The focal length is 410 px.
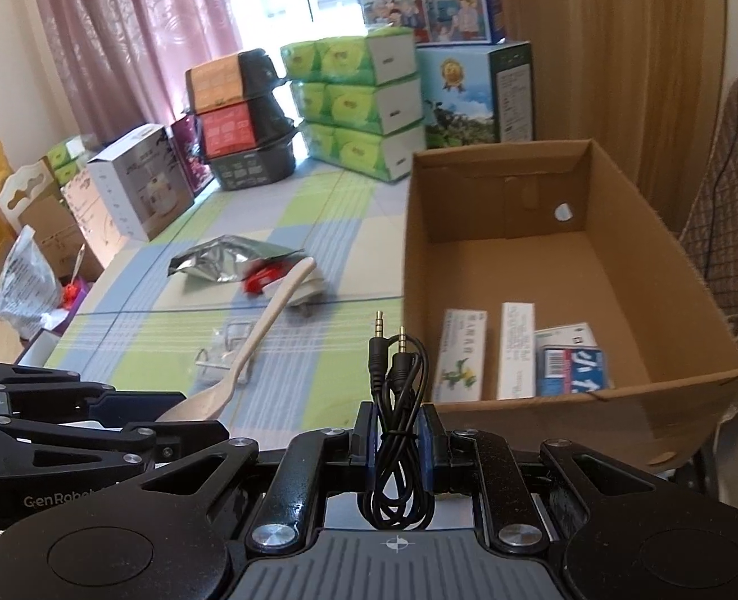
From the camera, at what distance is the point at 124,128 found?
1648mm

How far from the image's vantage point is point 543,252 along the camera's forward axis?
47.2 centimetres

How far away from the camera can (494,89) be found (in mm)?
549

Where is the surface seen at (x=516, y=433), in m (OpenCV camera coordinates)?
(0.081, 0.074, 0.216)

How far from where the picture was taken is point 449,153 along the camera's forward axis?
439 millimetres

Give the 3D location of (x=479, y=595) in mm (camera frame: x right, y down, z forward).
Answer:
(14, 38, 44)

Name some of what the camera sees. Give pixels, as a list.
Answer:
- coiled audio cable (398, 430)

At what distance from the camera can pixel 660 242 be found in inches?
11.08

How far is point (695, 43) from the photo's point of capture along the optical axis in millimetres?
530

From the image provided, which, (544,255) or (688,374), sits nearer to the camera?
(688,374)

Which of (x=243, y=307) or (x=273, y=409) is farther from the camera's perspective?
(x=243, y=307)

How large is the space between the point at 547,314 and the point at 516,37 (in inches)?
21.24

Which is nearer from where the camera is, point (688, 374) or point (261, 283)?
point (688, 374)

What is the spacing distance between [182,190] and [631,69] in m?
0.909

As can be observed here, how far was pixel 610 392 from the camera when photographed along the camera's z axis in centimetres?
18.9

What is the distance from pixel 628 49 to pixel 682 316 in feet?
2.112

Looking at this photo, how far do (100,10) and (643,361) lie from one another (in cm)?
210.5

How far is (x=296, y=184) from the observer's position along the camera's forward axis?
29.37 inches
